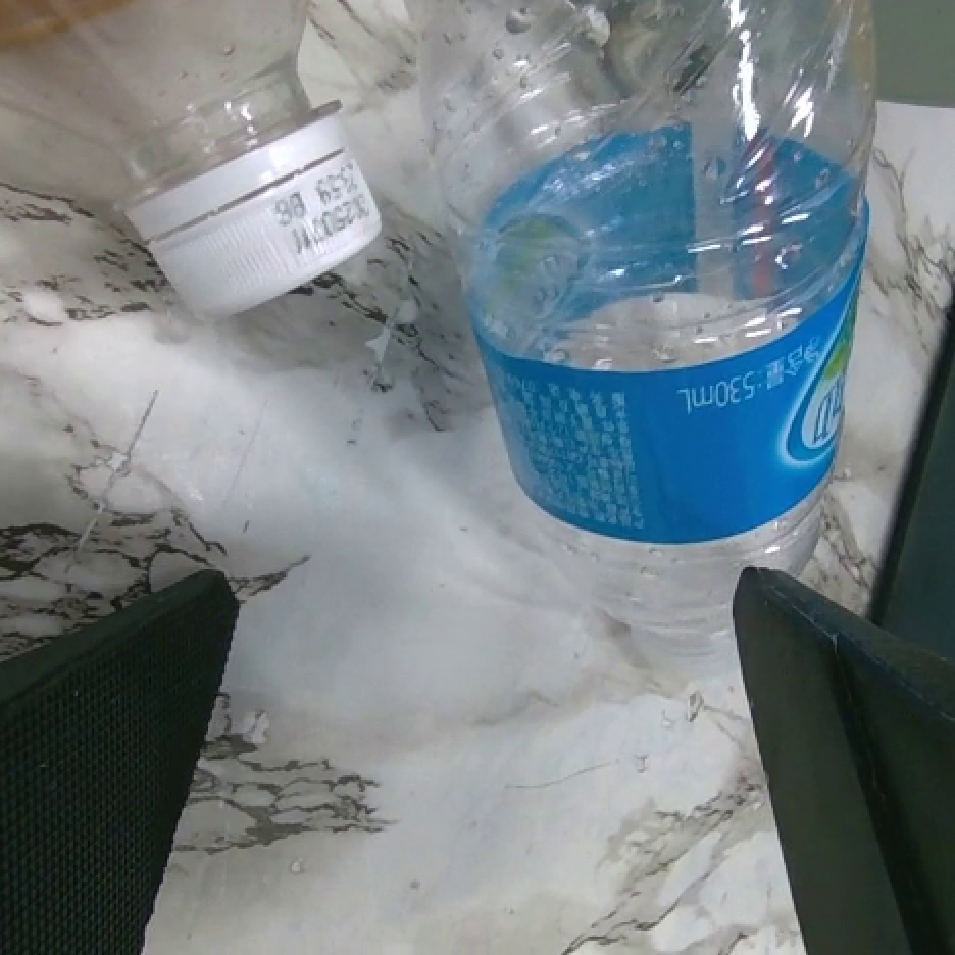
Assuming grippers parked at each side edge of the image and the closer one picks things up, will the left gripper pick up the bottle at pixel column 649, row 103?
no
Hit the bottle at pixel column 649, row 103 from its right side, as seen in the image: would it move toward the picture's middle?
yes
